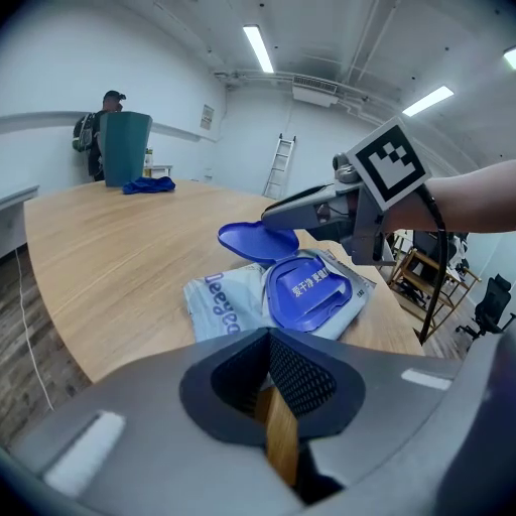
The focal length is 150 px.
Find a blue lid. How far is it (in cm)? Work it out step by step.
Pixel: (255, 242)
Edges: (219, 230), (295, 252)
Apparent size = sqrt((295 - 219)**2 + (252 - 230)**2) = 79 px
Real size ~ 9.6 cm
Distance = focal length * real size / apparent size = 150 * 9.6 / 79 = 18.2 cm
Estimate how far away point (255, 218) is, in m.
0.390
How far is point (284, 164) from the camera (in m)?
3.464
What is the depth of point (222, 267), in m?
0.182
